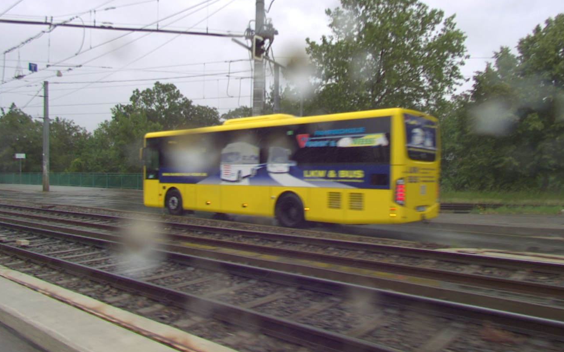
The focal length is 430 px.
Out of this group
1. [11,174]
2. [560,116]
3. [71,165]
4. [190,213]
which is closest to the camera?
[190,213]

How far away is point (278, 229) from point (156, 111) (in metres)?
57.3

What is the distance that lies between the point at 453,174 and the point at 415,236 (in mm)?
1757

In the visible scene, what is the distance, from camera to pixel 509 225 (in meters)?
13.6

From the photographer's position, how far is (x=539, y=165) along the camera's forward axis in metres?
28.8

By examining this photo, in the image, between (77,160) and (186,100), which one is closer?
(77,160)

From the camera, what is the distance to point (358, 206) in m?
10.7

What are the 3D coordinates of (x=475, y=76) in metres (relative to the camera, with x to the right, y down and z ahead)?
(13.37, -6.71, 30.60)

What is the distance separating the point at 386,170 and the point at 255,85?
1031 cm

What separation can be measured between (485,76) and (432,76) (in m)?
6.18

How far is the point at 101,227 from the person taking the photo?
11.7 metres

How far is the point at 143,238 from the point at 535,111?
28829 mm

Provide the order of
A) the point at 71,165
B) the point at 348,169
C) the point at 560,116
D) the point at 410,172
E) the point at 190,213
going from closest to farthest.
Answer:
the point at 410,172 → the point at 348,169 → the point at 190,213 → the point at 560,116 → the point at 71,165

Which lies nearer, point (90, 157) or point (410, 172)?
point (410, 172)

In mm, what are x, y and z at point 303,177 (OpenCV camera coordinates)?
(564, 41, 11742)

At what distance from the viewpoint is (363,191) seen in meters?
10.6

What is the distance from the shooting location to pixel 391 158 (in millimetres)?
10146

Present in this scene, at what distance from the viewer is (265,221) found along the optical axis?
12.8 metres

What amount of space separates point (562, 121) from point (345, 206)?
77.7 ft

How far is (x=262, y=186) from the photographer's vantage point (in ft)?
41.5

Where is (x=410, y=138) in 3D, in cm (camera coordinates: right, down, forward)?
(289, -83, 987)

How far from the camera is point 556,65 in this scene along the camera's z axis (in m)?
27.8

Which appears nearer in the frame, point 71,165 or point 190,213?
point 190,213
